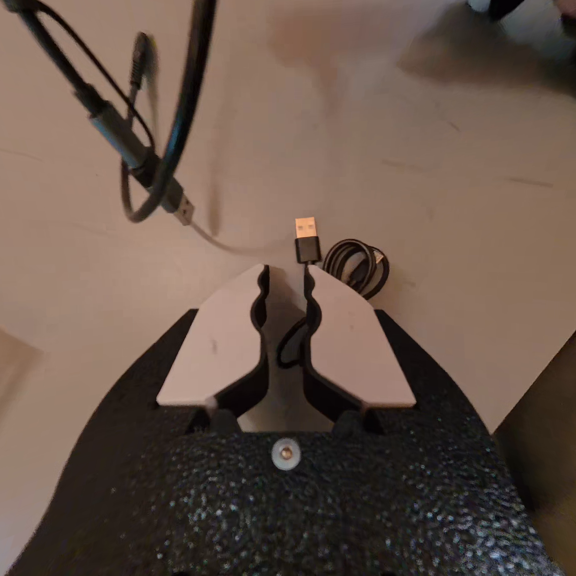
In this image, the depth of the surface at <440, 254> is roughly 160 millimetres.
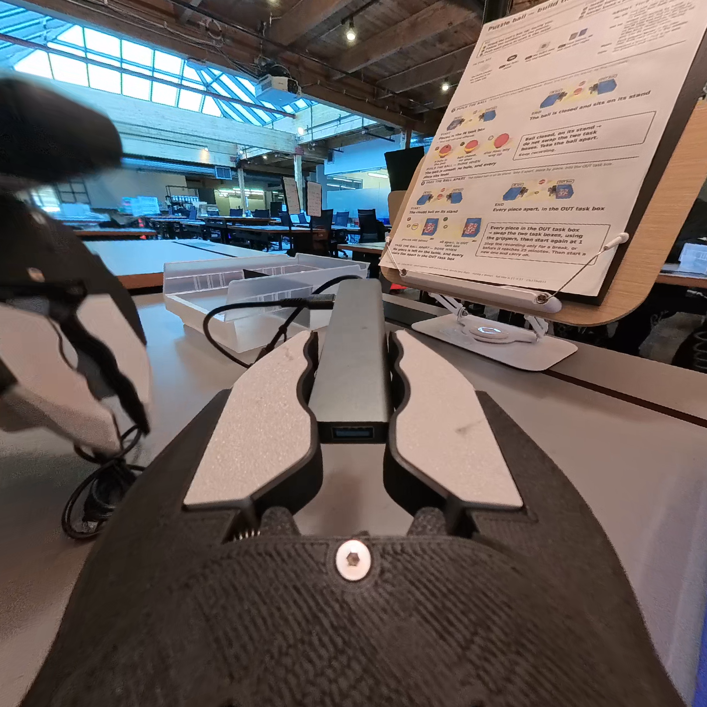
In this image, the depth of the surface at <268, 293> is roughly 409 millimetres.
